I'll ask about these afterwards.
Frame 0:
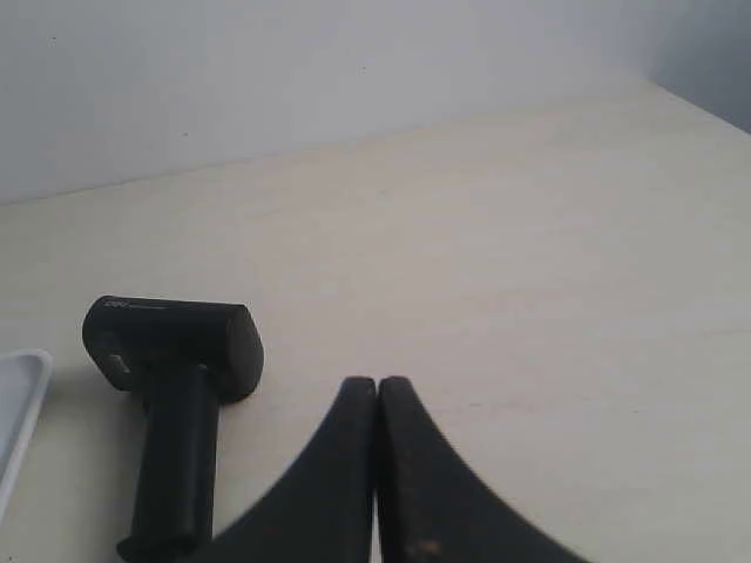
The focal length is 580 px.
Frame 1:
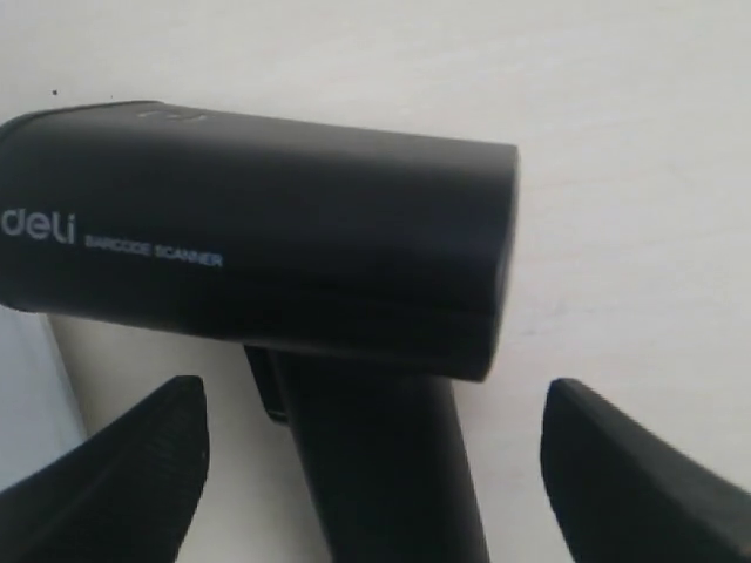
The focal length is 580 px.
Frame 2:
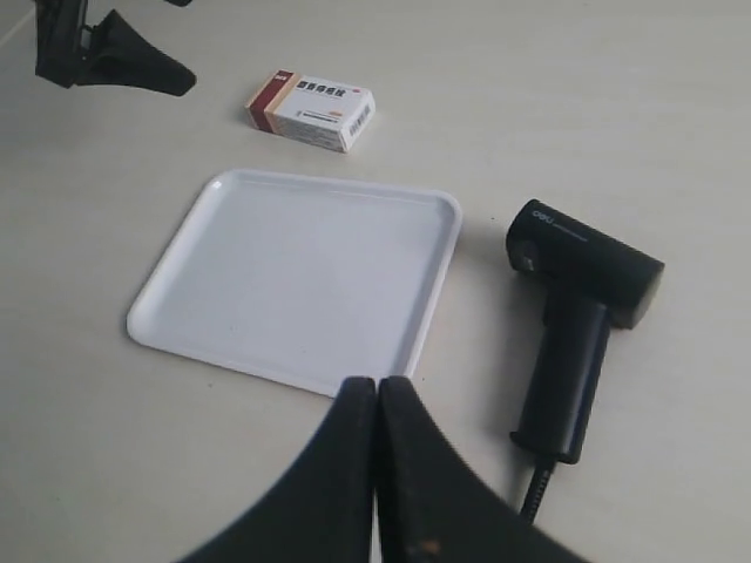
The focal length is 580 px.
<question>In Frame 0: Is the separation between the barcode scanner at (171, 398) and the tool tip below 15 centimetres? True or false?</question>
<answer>False.</answer>
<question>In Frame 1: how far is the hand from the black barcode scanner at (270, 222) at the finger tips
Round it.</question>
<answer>Looks like 5 centimetres.</answer>
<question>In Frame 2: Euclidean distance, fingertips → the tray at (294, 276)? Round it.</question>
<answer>38 centimetres in a straight line.</answer>
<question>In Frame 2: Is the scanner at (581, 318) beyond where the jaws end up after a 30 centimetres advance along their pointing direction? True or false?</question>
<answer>False.</answer>
